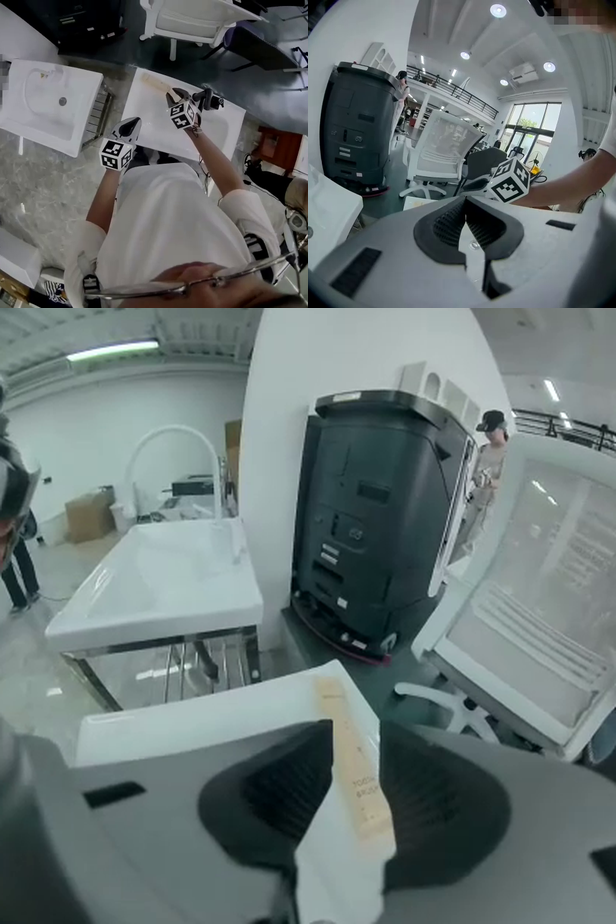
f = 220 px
Estimate the distance between the camera and the counter located at (203, 720). I need it in centimeters. No need to be exact.
Answer:
27 cm
Estimate the distance between the camera and the dark cabinet located at (370, 520). I need it in centimeters. No need to be exact.
Answer:
68 cm
Estimate the distance between the camera and the spot at (238, 609). I need it in centimeters. No need to be exact.
Answer:
43 cm
Estimate the distance between the camera and the spot at (270, 728). I need it in centimeters. No need to be exact.
Answer:
27 cm
Estimate the distance between the camera and the spot at (314, 600). I need it in centimeters. No need to be exact.
Answer:
107 cm
Estimate the distance between the camera and the spot at (413, 720). I need it in centimeters. No need to be exact.
Answer:
72 cm
How far do you reckon the spot at (413, 720) is from the dark cabinet located at (370, 520), in centimeters? No need to be exact.
Answer:
74 cm
how far away is the spot at (336, 770) from the camera in this shot
I need it in centimeters. No need to be exact.
Answer:
23 cm
